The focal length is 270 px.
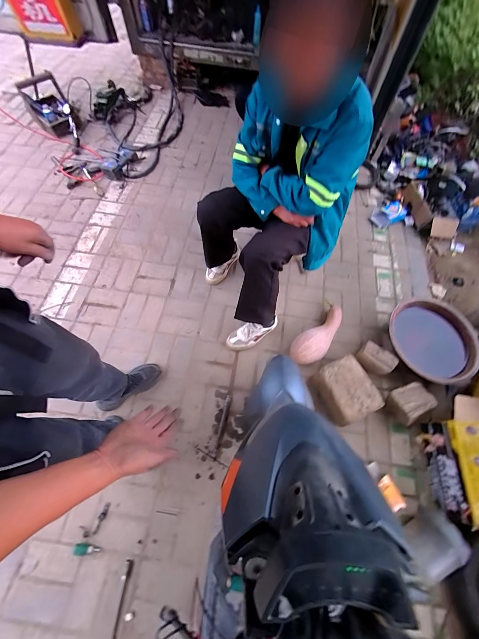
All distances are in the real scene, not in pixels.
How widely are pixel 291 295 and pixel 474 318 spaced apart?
95.4 cm

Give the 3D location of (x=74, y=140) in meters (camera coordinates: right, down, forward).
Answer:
(-1.040, -1.138, 1.652)

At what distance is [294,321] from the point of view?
133.6 centimetres

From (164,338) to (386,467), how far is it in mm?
1090

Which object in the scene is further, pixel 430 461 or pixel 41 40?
pixel 41 40

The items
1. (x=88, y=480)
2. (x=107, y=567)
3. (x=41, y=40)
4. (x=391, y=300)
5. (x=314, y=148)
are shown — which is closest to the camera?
(x=88, y=480)

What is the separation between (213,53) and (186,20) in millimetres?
304

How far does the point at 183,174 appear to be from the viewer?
1642mm

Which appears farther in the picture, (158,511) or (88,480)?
(158,511)

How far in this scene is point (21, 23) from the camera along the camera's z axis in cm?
144.6

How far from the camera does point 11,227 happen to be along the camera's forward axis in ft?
1.485

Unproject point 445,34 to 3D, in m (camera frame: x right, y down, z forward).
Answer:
(1.233, -1.708, 1.431)

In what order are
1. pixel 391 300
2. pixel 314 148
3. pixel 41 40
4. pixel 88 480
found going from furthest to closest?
pixel 41 40 → pixel 391 300 → pixel 314 148 → pixel 88 480

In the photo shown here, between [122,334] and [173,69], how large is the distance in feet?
6.051

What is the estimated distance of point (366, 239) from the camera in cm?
151.8

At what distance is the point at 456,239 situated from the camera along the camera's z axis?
1551mm

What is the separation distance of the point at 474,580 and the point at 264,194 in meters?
1.499

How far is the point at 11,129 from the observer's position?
167.0 centimetres

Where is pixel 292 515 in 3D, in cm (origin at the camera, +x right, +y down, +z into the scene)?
(6.3, 22.6, 32.2)

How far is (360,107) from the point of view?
2.221 ft

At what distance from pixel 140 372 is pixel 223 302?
0.508 m

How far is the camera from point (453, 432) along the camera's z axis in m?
0.951

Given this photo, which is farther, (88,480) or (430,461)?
(430,461)
